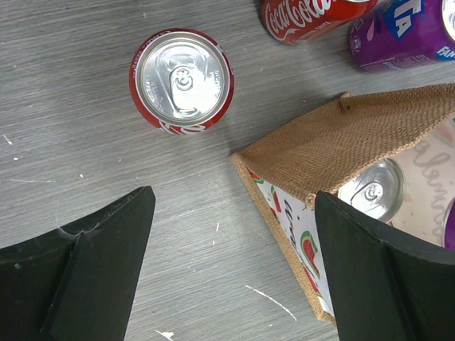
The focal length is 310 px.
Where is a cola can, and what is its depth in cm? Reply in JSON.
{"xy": [180, 76], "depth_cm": 17.9}
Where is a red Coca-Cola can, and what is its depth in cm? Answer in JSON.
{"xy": [310, 0], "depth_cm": 20.3}
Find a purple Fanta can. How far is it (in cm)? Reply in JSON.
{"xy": [433, 22], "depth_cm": 21.2}
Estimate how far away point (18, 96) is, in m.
0.265
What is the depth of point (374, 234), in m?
0.090
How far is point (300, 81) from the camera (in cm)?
31.2
